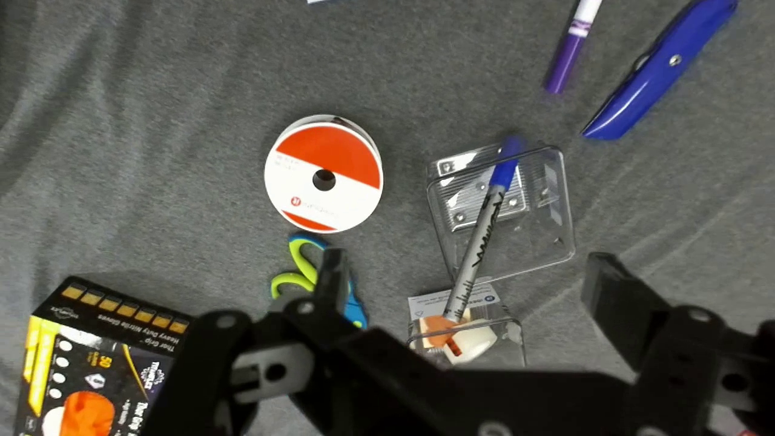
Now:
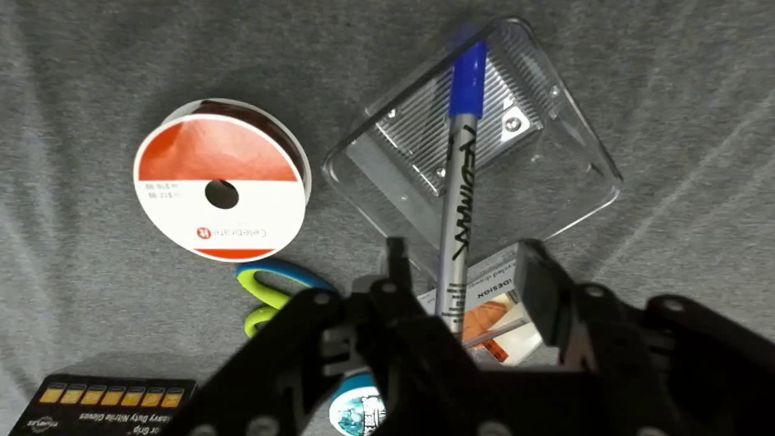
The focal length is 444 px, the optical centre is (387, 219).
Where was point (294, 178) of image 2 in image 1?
[378, 187]
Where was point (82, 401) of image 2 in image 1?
[100, 305]
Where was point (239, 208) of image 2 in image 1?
[330, 193]
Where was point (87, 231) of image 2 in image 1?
[193, 170]
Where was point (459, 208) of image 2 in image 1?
[481, 240]
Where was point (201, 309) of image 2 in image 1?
[241, 258]
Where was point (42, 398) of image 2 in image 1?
[64, 293]
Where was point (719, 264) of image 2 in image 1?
[597, 335]
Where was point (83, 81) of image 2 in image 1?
[264, 74]
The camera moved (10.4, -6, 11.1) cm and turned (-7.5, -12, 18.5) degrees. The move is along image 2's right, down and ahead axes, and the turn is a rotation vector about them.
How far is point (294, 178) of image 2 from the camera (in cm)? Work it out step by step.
In image 1: (378, 187)
Lens distortion: small
Without the rotation = (378, 187) rotated by (7.5, 12, -18.5) degrees = (451, 117)
Disparity in x = 451 − 294 = 157 px
Pixels from centre = 451 − 387 = 64 px
Depth = (focal length × move right − pixels from centre × move ahead) / disparity = (444 × 10.4 − 64 × 11.1) / 157 = (4617.6 − 710.4) / 157 = 3907.2 / 157 = 24.9 cm
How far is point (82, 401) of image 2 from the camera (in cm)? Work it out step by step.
In image 1: (100, 305)
Lens distortion: small
Without the rotation = (100, 305) rotated by (7.5, 12, -18.5) degrees = (249, 304)
Disparity in x = 249 − 82 = 167 px
Pixels from centre = 249 − 387 = -138 px
Depth = (focal length × move right − pixels from centre × move ahead) / disparity = (444 × 10.4 − (-138) × 11.1) / 167 = (4617.6 − (-1531.8)) / 167 = 6149.4 / 167 = 36.8 cm
